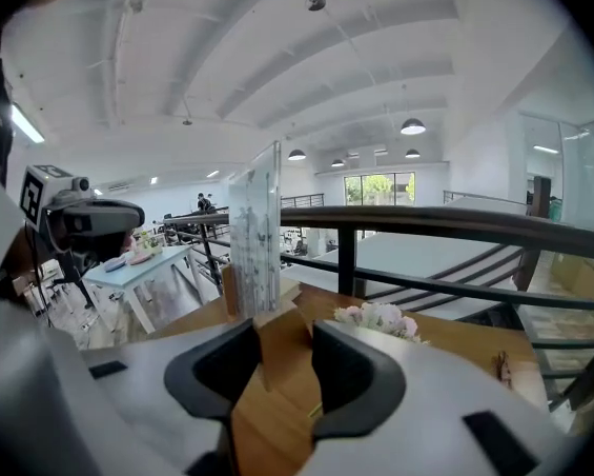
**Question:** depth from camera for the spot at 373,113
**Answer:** Approximately 380.9 cm.

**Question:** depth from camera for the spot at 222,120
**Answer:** Approximately 359.4 cm.

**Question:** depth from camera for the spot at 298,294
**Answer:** Approximately 54.1 cm.

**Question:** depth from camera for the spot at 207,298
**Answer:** Approximately 152.7 cm.

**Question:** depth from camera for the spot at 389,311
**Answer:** Approximately 31.1 cm.

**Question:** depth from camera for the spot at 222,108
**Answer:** Approximately 334.1 cm.

